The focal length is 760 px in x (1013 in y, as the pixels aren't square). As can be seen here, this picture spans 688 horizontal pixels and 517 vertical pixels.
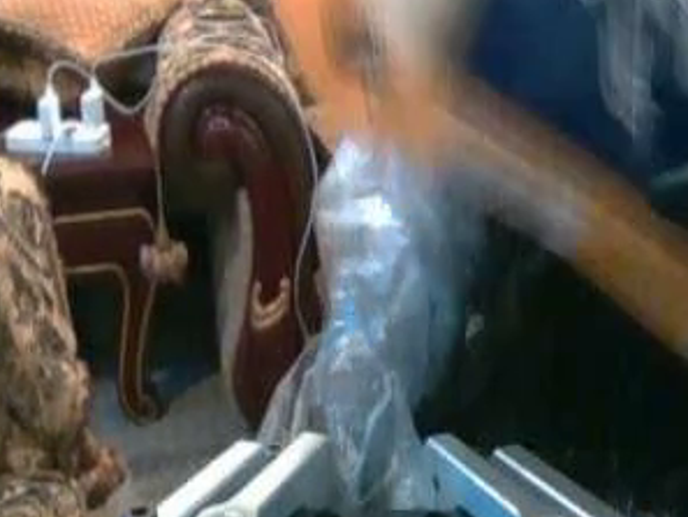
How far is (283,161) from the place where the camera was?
1.569 m

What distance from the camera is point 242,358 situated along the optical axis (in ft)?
5.425

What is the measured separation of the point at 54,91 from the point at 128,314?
0.402m

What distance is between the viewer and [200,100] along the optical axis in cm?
149.6

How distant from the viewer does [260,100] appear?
1523 millimetres

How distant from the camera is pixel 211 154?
152.9 cm

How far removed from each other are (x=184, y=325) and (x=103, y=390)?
0.233 m

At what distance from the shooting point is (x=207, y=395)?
179.9 cm

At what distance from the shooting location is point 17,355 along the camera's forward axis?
0.934 m

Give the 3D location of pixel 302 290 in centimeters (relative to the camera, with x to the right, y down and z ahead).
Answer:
(-9.0, 4.8, 159.2)

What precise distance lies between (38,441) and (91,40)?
97.5 centimetres

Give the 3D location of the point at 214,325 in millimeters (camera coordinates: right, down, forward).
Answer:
(-308, 115, 1777)

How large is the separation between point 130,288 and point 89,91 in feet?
1.105

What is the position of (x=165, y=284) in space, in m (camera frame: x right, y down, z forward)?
(-0.392, 0.039, 1.642)

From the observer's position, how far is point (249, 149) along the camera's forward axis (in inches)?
60.63

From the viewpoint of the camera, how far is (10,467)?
0.937 meters

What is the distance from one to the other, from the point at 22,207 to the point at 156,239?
0.629 metres
